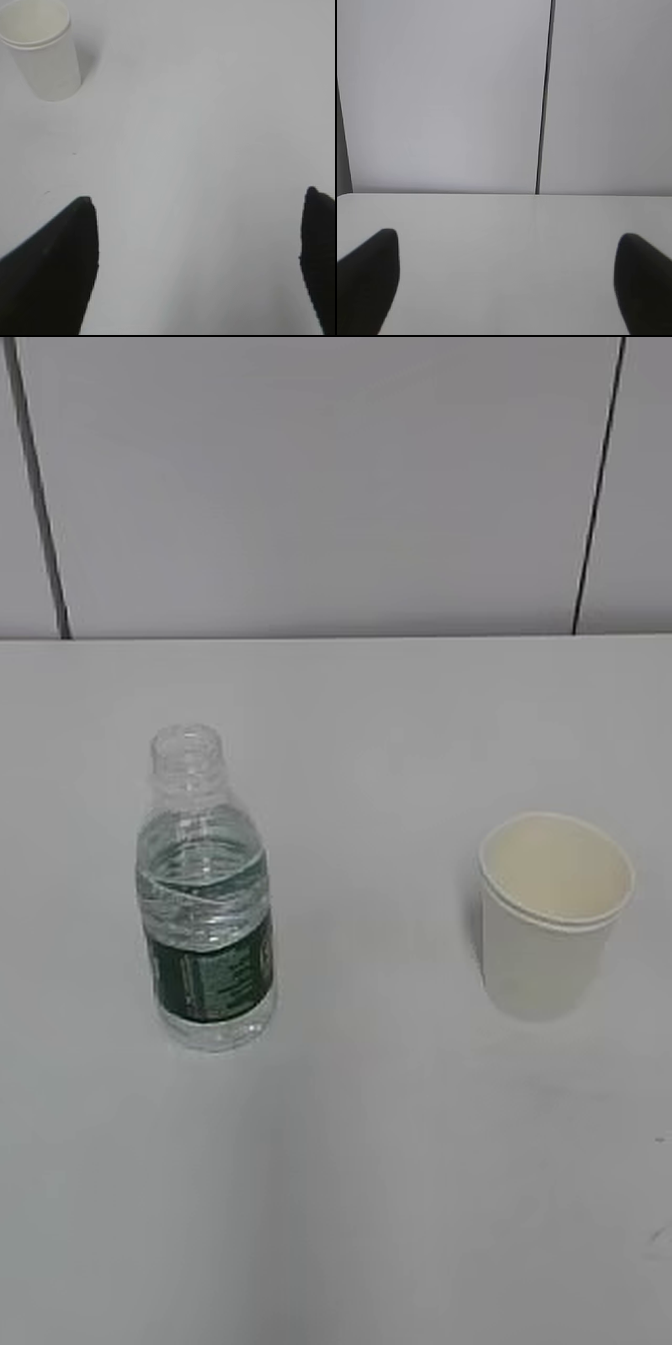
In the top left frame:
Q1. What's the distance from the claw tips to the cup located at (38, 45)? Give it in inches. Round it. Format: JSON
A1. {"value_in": 13}

